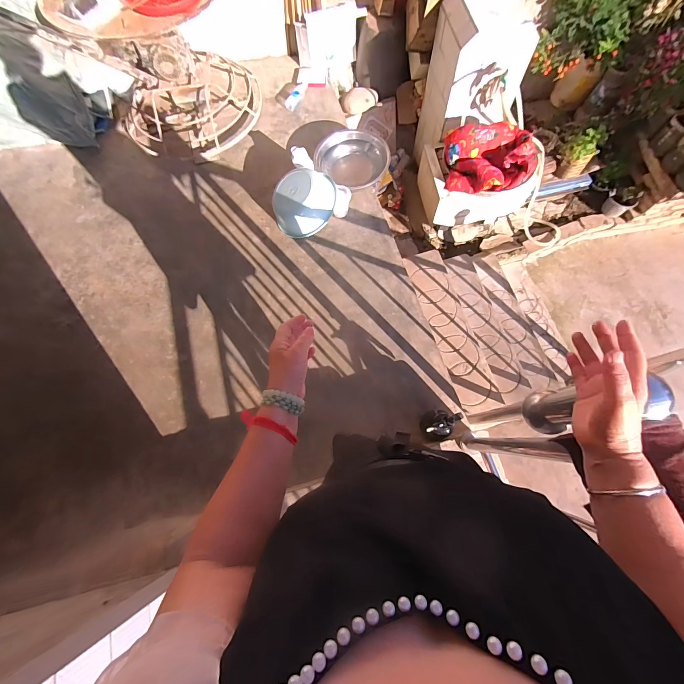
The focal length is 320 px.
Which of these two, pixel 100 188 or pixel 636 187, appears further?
pixel 636 187

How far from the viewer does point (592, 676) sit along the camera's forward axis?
0.536 ft

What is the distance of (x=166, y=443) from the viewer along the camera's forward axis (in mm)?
1458

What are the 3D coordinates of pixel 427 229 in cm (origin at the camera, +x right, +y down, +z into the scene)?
(57.7, -75.9, 216.1)

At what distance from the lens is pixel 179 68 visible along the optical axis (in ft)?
5.173

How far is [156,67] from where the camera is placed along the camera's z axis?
1.575 m

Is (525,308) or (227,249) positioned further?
(525,308)

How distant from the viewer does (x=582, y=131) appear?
1.882 metres

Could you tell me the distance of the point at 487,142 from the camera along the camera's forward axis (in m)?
1.583

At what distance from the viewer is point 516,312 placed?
78.67 inches

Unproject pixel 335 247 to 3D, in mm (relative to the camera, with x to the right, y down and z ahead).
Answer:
(-35, -494, 1681)

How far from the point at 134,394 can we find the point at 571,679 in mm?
1697

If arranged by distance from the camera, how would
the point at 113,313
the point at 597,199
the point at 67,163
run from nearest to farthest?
the point at 113,313 → the point at 67,163 → the point at 597,199

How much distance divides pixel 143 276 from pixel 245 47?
1480 mm

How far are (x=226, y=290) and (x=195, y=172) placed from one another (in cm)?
76.0

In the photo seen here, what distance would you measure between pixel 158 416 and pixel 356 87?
2.163 meters

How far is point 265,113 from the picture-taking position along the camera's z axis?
1.909 m

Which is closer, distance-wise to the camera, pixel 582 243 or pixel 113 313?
pixel 113 313

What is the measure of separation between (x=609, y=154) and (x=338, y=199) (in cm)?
180.8

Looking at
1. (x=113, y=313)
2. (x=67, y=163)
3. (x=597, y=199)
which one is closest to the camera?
(x=113, y=313)

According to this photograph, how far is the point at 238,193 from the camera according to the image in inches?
70.36

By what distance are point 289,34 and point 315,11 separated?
0.212 metres

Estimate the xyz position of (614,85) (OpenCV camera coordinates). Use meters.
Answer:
(1.595, -1.498, 1.878)
